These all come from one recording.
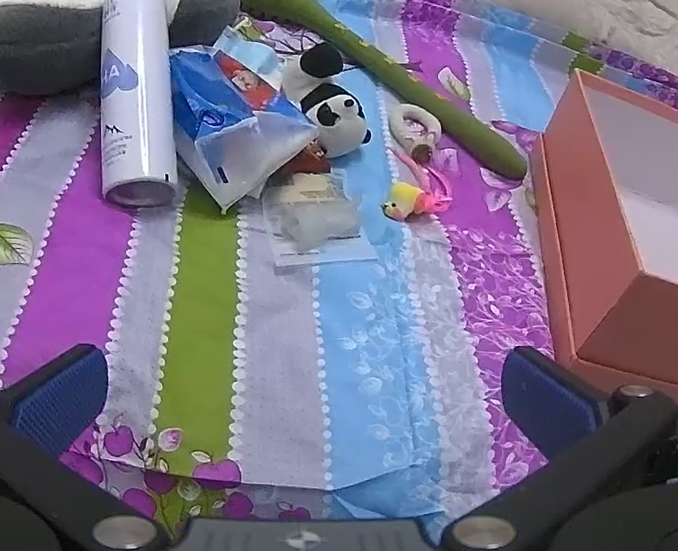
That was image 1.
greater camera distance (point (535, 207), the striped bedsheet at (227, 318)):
point (535, 207)
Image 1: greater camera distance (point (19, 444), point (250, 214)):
point (250, 214)
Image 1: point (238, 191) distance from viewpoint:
18.2 inches
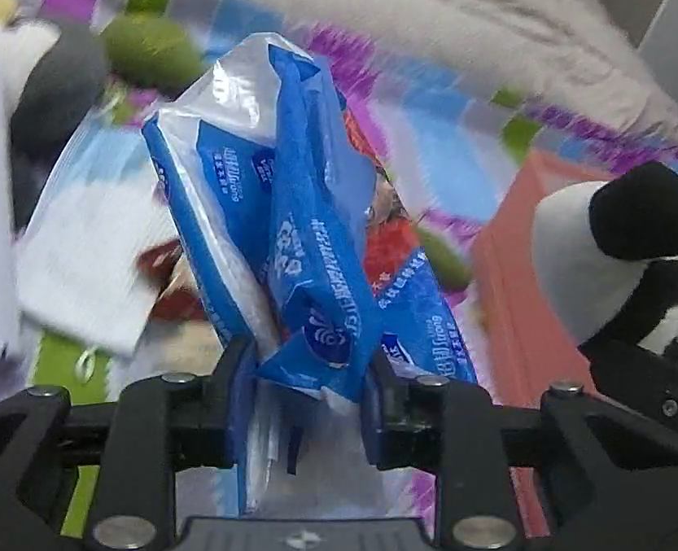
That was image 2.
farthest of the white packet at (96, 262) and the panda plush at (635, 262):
the white packet
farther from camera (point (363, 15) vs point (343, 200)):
point (363, 15)
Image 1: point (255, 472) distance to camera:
13.3 inches
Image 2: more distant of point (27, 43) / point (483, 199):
point (483, 199)
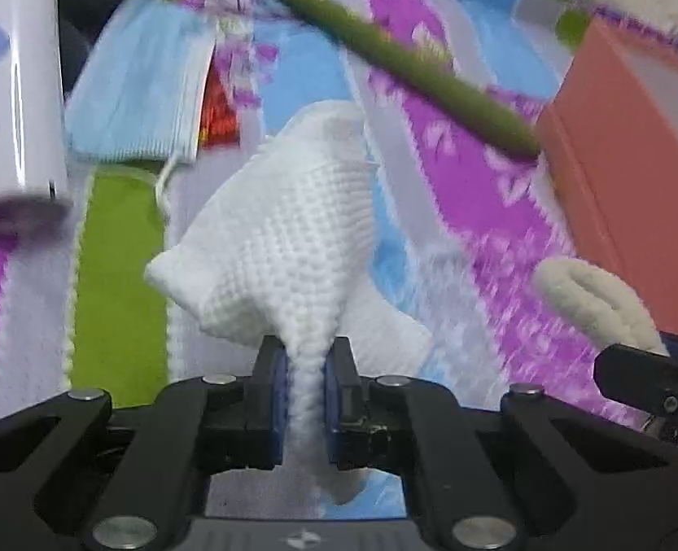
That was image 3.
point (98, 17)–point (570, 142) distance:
14.7 inches
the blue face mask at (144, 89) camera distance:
14.4 inches
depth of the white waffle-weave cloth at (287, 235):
6.4 inches
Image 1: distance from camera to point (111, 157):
16.8 inches
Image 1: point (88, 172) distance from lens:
18.1 inches
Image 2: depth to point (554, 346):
15.1 inches
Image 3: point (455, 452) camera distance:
3.2 inches
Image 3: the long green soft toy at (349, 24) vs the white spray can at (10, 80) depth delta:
8.9 inches
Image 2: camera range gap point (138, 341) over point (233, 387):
9.8 inches
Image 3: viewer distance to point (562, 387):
12.1 inches
